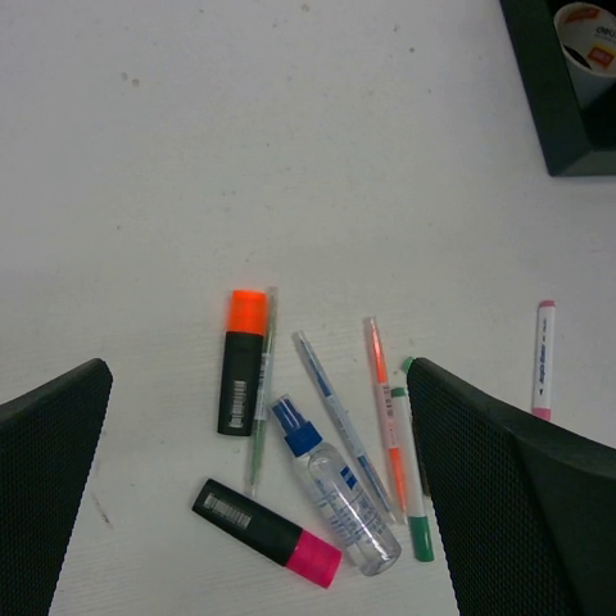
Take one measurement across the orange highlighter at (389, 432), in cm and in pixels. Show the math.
True span ≈ 14.6 cm
Endpoints: (368, 317), (405, 515)
Span in pixels = √((405 − 368)² + (515 − 317)²) = 201 px
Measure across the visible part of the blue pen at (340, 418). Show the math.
True span ≈ 14.8 cm
Endpoints: (295, 334), (393, 516)
Span in pixels = √((393 − 295)² + (516 − 334)²) = 207 px
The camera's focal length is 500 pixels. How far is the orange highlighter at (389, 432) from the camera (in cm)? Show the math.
Distance = focal length × true span ÷ span in pixels = 500 × 14.6 ÷ 201 = 36.3 cm
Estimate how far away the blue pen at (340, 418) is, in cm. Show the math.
Distance = focal length × true span ÷ span in pixels = 500 × 14.8 ÷ 207 = 35.7 cm
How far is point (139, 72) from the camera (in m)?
0.416
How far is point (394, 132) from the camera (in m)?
0.441
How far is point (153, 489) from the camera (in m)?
0.335
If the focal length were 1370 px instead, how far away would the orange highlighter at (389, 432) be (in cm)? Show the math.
Distance = focal length × true span ÷ span in pixels = 1370 × 14.6 ÷ 201 = 99.5 cm
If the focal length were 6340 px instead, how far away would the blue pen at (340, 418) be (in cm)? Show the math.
Distance = focal length × true span ÷ span in pixels = 6340 × 14.8 ÷ 207 = 453.3 cm
